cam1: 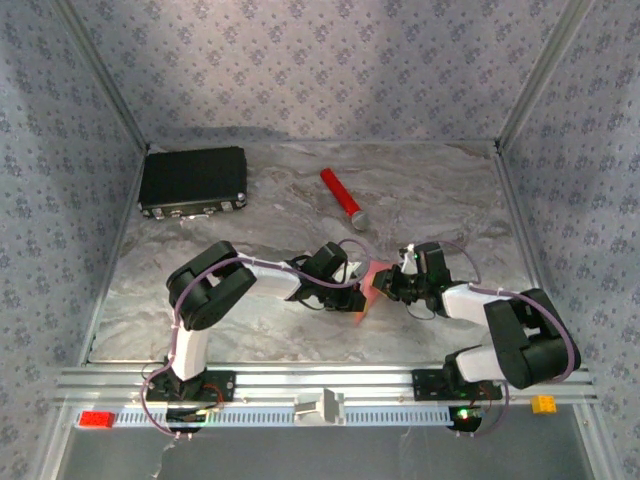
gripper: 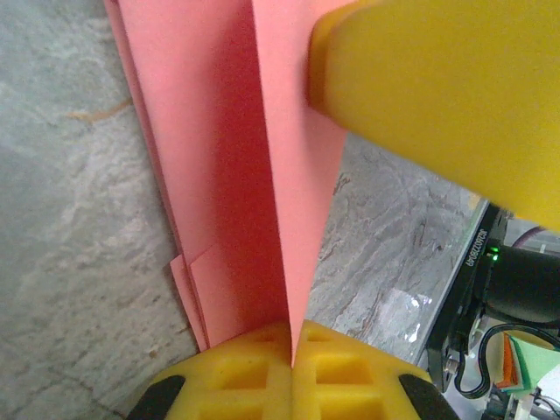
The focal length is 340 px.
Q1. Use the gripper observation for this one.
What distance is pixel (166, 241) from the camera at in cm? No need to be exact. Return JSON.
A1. {"estimate_cm": 6}

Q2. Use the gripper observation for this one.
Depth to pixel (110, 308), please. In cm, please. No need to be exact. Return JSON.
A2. {"estimate_cm": 6}

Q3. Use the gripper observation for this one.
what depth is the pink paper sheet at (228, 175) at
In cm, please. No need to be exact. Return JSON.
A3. {"estimate_cm": 7}

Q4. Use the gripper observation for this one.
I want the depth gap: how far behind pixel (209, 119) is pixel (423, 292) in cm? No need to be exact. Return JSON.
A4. {"estimate_cm": 14}

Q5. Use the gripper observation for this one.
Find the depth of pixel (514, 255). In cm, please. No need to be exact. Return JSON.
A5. {"estimate_cm": 27}

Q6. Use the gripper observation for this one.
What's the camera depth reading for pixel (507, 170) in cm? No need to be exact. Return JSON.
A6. {"estimate_cm": 4}

